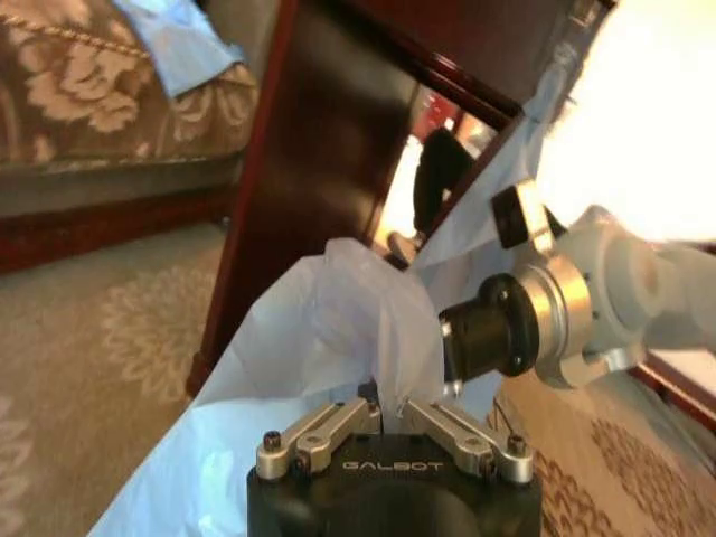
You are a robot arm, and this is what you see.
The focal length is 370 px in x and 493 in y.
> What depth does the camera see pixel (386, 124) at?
Close to 128.4 cm.
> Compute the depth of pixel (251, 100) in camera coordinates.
106.5 cm or so.
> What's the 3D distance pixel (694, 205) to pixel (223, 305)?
Best guess: 255.0 cm.
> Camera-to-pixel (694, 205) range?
About 204.8 cm.
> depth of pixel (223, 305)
Its depth is about 73.0 cm.
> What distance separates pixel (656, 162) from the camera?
The depth is 207.4 cm.
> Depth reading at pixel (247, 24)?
Roughly 110.4 cm from the viewpoint.
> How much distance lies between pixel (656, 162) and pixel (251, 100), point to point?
Somewhere around 225.2 cm.
